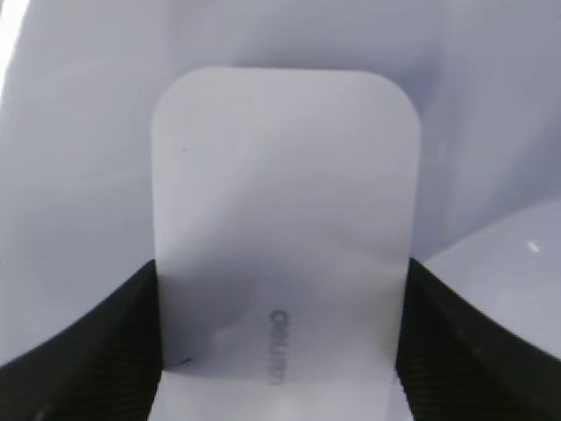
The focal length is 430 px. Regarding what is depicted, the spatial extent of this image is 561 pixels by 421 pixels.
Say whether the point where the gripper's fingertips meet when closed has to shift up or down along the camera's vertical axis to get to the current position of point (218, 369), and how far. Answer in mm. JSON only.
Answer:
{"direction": "down", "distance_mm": 20}

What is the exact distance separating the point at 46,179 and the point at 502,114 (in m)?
0.141

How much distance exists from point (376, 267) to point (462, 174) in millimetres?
48

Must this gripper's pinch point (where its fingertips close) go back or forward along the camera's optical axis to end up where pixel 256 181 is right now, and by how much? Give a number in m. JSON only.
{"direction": "back", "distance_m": 0.024}

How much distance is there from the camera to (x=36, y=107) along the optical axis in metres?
0.131

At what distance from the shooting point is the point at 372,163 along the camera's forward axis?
0.316 ft

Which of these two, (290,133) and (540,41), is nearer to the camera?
(290,133)

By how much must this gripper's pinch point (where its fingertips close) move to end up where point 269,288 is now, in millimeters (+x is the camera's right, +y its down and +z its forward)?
(-2, -3, -17)

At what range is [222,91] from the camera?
0.303ft

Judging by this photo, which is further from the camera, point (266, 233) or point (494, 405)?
point (266, 233)

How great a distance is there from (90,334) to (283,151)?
0.053m

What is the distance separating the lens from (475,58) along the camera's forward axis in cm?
11.9

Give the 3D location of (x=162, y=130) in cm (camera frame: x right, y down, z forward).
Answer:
(-2.6, -1.4, 9.4)

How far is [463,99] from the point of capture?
123 mm

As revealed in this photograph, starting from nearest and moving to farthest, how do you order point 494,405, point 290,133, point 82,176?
point 494,405 < point 290,133 < point 82,176

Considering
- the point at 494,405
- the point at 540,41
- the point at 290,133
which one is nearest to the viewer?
the point at 494,405

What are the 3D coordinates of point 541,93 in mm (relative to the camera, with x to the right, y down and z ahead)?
(72, -28, 121)

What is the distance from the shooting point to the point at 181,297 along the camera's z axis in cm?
10.5

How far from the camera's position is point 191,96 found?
3.65 inches

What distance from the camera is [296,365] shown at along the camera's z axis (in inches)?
4.35

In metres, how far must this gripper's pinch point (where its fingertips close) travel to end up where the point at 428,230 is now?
0.052

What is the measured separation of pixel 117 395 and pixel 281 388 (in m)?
0.045

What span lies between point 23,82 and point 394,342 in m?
0.128

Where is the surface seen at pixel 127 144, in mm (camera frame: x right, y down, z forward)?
(-48, -15, 133)

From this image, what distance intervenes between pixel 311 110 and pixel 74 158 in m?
0.083

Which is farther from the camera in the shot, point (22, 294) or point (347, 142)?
point (22, 294)

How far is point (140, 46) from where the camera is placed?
12.2 centimetres
